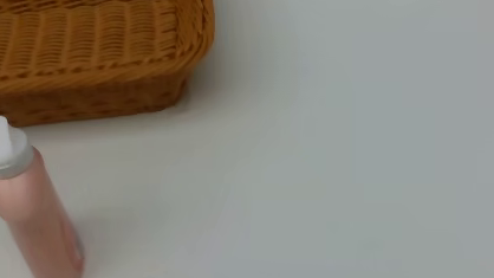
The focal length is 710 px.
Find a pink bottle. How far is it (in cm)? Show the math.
Location: (23, 196)
Opposite edges: (2, 216), (55, 192)
Span in the image = sqrt((55 - 2)**2 + (216 - 192)**2) = 58 px
Physical span ~ 3.1 cm
Depth = focal length * physical span / span in the image = 710 * 3.1 / 58 = 37.9 cm
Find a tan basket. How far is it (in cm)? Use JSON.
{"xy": [83, 25], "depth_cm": 62.1}
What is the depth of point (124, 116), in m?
0.544
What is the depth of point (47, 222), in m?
0.400
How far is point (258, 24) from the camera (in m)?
0.605
